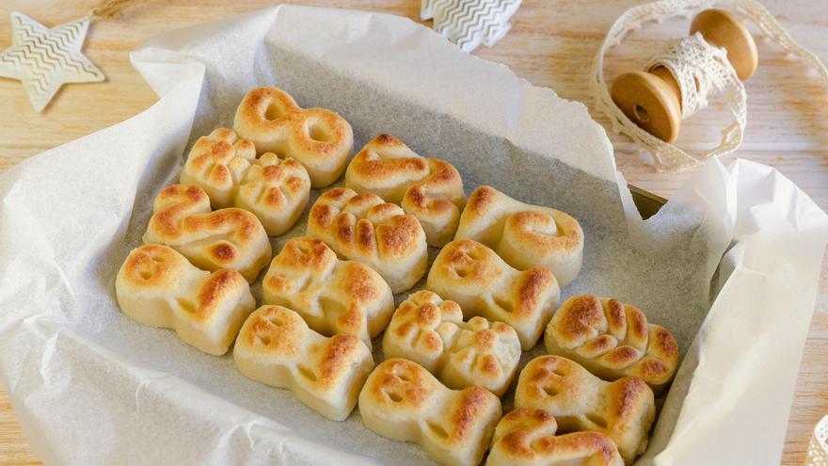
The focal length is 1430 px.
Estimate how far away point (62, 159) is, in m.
0.448
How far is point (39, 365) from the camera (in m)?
0.423
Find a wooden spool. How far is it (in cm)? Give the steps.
Pixel: (664, 88)
Edge pixels: (628, 118), (745, 27)
Size in pixels = √((745 − 628)² + (118 − 27)²) = 148 px
Actual size ≈ 5.2 cm
Depth = focal length × actual size ÷ size in pixels = 1430 × 5.2 ÷ 148 = 50.2 cm
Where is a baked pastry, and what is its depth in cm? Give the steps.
Pixel: (303, 361)
Edge pixels: (241, 330), (360, 388)
Size in pixels = √((360 − 241)² + (388 − 330)²) = 132 px
Actual size ≈ 4.0 cm
Depth = focal length × actual size ÷ size in pixels = 1430 × 4.0 ÷ 132 = 43.3 cm
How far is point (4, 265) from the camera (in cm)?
43.3
